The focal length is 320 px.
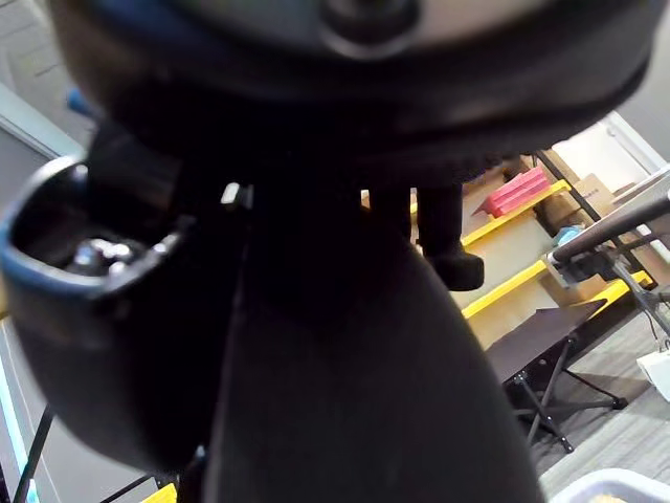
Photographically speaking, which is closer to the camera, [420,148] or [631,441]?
[420,148]

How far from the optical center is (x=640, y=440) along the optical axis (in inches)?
45.03

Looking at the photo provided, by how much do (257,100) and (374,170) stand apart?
0.026 m

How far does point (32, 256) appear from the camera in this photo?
0.148ft

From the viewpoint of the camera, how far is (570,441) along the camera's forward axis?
1.384m

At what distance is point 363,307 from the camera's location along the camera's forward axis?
0.057 m

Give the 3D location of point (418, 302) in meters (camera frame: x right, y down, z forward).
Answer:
(0.015, 0.008, 0.060)

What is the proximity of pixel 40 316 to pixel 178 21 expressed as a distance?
0.044 meters

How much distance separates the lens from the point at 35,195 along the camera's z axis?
0.049 meters

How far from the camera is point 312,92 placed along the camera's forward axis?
4.7cm

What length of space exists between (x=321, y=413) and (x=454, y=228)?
89mm

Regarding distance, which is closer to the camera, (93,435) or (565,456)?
(93,435)

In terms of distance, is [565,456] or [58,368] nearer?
[58,368]

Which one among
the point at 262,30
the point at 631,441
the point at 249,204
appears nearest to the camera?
the point at 262,30

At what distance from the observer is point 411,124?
5.3 cm

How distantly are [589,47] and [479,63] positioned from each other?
1.7 centimetres

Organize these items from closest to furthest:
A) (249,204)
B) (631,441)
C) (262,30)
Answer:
(262,30), (249,204), (631,441)

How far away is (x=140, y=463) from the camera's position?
0.179ft

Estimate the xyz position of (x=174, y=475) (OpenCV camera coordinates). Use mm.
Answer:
(-29, 38, 55)

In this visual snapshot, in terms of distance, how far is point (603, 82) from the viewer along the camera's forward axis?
0.052 meters

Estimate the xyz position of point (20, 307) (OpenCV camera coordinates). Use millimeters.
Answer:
(-45, 7, 44)
